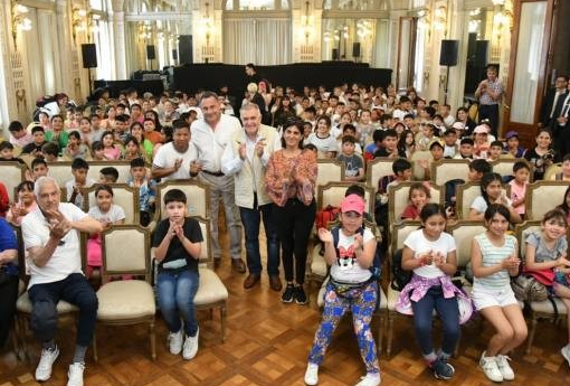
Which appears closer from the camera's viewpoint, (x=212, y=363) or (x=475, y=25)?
(x=212, y=363)

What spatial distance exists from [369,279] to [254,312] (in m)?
1.18

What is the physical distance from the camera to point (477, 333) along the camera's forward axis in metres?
4.13

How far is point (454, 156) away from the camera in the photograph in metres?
6.28

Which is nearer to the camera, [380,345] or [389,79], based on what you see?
[380,345]

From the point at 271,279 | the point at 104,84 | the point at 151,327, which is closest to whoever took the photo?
the point at 151,327

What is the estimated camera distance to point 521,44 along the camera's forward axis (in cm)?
926

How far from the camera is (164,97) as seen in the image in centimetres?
1008

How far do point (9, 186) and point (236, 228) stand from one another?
2461 millimetres

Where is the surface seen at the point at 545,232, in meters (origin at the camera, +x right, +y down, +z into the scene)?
(1.89, 0.28, 3.89)

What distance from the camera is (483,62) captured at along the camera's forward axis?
14.9 m

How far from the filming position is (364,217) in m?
4.03

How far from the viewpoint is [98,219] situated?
4363mm

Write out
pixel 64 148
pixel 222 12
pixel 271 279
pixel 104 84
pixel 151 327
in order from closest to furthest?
pixel 151 327, pixel 271 279, pixel 64 148, pixel 104 84, pixel 222 12

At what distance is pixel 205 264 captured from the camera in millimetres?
4145

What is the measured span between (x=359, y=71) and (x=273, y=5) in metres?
4.49

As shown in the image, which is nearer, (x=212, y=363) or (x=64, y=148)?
(x=212, y=363)

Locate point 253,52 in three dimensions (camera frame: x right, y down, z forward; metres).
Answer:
(-1.10, -4.85, 17.61)

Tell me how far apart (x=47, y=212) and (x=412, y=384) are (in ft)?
8.75

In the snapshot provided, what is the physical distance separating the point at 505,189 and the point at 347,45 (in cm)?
1700

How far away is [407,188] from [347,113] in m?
3.75

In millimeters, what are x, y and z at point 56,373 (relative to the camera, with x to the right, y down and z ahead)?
(-1556, 1224, 3491)

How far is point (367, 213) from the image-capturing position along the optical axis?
14.4 ft
